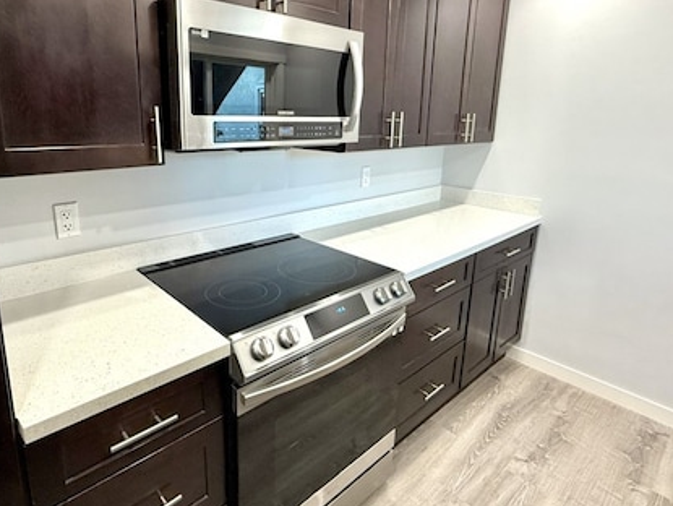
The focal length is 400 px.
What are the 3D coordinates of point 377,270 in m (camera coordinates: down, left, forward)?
(0.05, -0.14, 1.56)

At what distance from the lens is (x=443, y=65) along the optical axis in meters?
1.98

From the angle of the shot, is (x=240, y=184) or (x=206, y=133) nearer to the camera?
(x=206, y=133)

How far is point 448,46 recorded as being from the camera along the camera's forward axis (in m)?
1.97

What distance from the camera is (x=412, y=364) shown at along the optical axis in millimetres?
1867

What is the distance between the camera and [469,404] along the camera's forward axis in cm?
241

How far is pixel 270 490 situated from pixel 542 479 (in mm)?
1331

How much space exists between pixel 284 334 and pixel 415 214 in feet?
5.02

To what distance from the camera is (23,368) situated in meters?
0.88

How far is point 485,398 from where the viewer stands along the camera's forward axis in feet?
8.13

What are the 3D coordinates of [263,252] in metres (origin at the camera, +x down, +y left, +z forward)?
(-0.01, 0.32, 1.69)

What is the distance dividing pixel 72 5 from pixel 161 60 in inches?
9.2

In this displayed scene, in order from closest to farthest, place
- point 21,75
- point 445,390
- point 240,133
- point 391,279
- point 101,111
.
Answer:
point 21,75, point 101,111, point 240,133, point 391,279, point 445,390

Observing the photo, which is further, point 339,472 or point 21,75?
point 339,472

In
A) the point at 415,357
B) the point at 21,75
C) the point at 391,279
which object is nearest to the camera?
the point at 21,75

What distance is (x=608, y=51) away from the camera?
2.08 metres

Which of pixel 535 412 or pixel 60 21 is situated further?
pixel 535 412

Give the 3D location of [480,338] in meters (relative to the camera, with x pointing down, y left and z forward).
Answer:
(0.44, -0.76, 2.37)

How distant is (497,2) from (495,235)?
1305 mm

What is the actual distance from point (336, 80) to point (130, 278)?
102 centimetres

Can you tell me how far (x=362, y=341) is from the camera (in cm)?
139

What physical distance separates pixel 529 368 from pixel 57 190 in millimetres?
2766

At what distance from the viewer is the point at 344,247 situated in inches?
72.2
